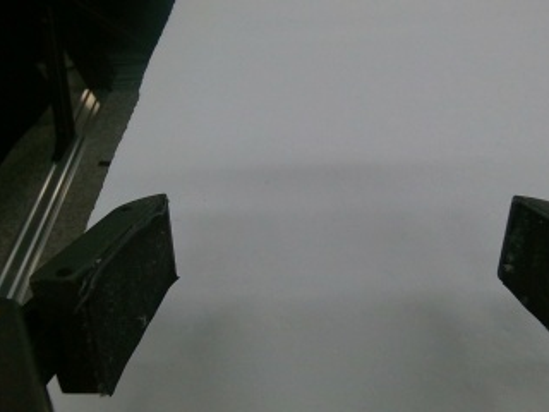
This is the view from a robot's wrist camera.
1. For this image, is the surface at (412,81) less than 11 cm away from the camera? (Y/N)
N
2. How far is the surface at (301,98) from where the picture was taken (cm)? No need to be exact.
about 19 cm
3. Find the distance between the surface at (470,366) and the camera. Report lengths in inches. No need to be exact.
about 4 in
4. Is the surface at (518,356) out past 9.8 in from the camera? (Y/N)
N
